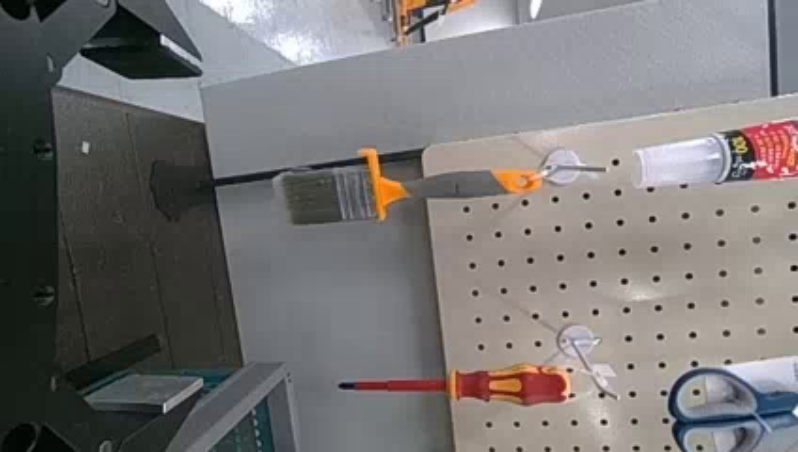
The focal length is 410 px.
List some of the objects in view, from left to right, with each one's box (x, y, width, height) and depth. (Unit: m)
1. gray metal frame: [168, 363, 131, 89], 0.272 m
2. gray metal frame: [201, 0, 569, 177], 0.396 m
3. orange gray paintbrush: [275, 149, 331, 75], 0.373 m
4. red yellow screwdriver: [339, 363, 233, 44], 0.331 m
5. beige pegboard: [423, 96, 375, 356], 0.389 m
6. white pegboard hook: [540, 149, 68, 36], 0.390 m
7. white pegboard hook: [557, 324, 62, 77], 0.409 m
8. red white glue tube: [634, 121, 164, 65], 0.279 m

